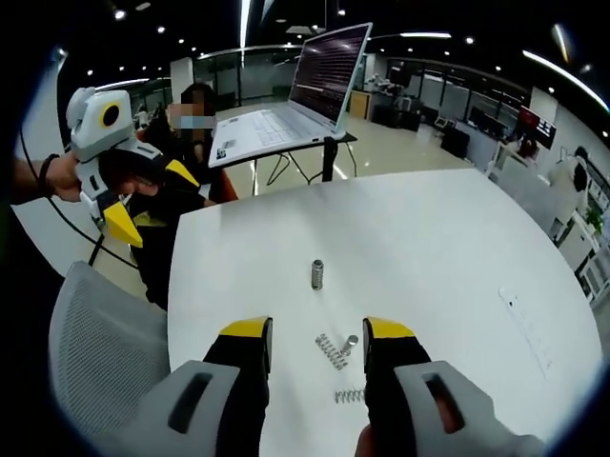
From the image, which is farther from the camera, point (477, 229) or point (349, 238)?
point (477, 229)

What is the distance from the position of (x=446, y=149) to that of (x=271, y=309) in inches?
182.05

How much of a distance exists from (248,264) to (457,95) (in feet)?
18.446

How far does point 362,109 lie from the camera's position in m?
4.115

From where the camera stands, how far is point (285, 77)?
4.193 m

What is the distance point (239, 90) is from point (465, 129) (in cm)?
561.0

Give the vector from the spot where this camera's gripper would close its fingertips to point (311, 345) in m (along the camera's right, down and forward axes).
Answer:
(-0.007, 0.080, 0.101)

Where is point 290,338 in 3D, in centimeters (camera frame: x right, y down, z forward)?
(-3.0, 13.5, 23.3)

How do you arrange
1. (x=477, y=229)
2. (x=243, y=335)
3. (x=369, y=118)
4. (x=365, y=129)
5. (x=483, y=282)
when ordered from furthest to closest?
(x=369, y=118) → (x=365, y=129) → (x=477, y=229) → (x=483, y=282) → (x=243, y=335)

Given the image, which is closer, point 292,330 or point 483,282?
point 292,330

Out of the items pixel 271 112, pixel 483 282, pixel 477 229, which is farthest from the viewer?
pixel 271 112

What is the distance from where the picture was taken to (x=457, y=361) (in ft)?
0.619

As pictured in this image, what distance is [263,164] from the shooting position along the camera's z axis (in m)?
2.389

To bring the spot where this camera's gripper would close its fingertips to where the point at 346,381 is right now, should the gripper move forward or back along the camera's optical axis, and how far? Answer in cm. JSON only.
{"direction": "forward", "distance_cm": 6.5}

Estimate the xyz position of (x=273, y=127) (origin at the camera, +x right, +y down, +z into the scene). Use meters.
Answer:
(-0.092, -0.241, 0.408)

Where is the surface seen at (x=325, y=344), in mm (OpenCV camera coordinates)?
(15, 141, 227)

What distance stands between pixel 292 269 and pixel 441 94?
566.1cm

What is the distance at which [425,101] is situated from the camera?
3785 millimetres

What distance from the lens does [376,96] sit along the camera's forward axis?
148.02 inches

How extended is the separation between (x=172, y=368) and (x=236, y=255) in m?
0.221

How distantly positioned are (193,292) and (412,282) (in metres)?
0.352

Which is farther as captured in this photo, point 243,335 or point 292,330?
point 292,330

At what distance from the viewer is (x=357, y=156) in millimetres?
2602

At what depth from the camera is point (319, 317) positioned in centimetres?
25.6

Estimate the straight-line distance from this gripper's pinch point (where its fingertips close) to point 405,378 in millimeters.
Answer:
81

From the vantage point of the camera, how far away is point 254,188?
1.978 m

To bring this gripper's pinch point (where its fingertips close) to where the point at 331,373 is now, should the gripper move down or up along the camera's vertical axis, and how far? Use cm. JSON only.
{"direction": "down", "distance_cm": 10.8}
